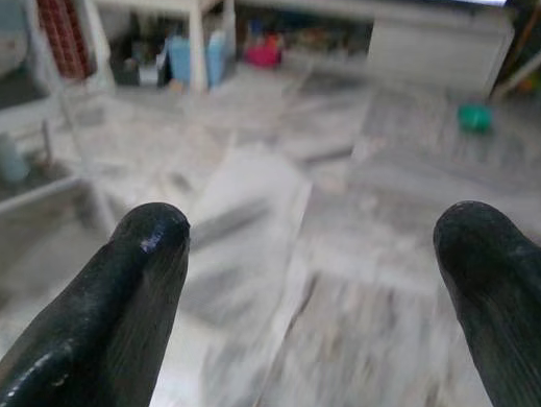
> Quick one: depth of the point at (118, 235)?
Roughly 88 mm.
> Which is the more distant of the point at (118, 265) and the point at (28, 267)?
The point at (28, 267).
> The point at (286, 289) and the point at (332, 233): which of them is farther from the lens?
The point at (332, 233).
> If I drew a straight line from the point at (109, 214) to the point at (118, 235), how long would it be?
Roughly 1056 mm.
